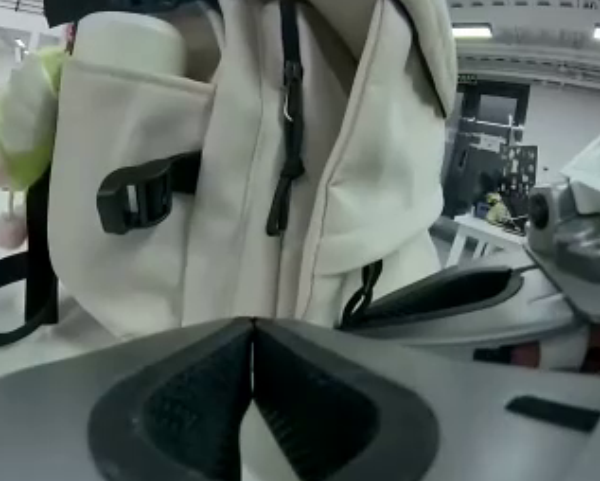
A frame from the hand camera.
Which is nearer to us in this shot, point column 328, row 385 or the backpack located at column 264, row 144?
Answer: point column 328, row 385
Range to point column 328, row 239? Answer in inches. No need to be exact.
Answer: 5
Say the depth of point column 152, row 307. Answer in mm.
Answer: 149
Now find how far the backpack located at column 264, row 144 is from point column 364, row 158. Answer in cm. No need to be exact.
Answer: 5
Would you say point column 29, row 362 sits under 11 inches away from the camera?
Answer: Yes
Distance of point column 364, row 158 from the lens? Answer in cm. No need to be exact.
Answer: 13
